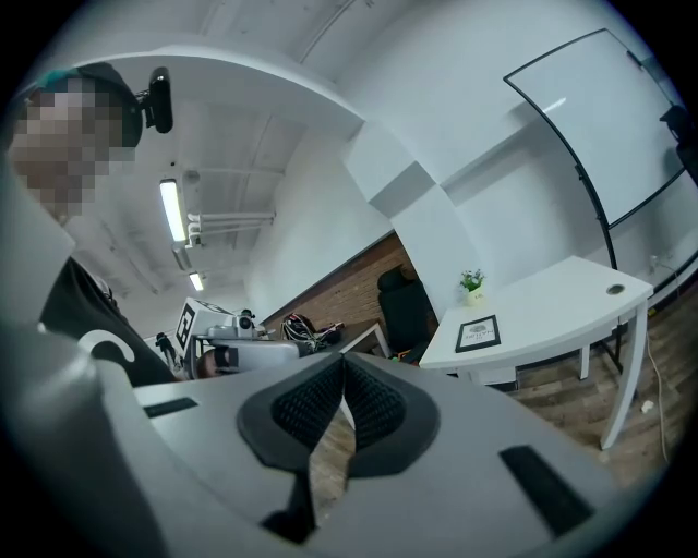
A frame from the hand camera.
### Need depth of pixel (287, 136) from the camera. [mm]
1660

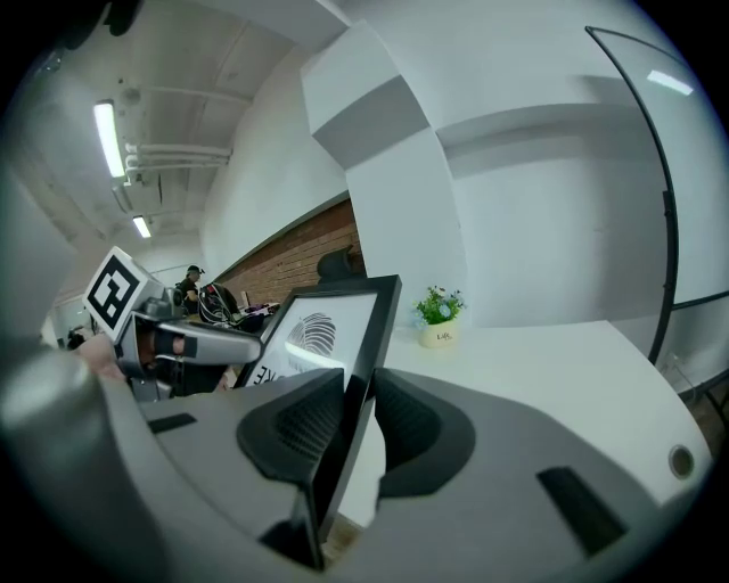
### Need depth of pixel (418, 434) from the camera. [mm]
64

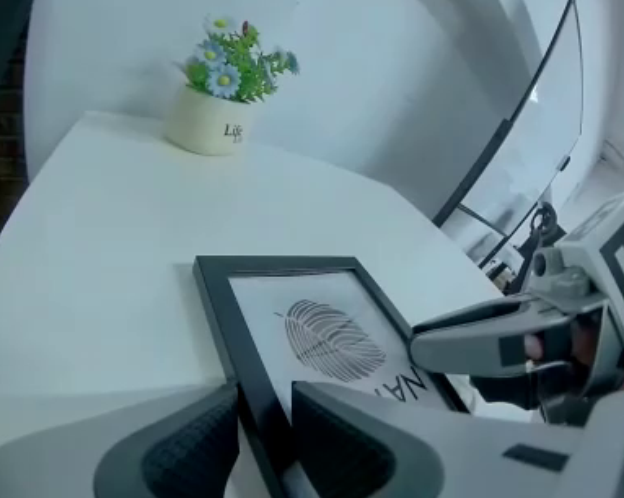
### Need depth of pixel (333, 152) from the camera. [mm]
819

